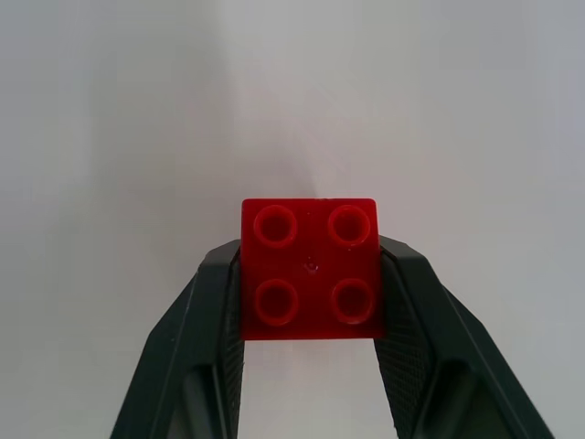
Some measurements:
The breadth of the red brick located at (310, 267) is about 3.0cm.
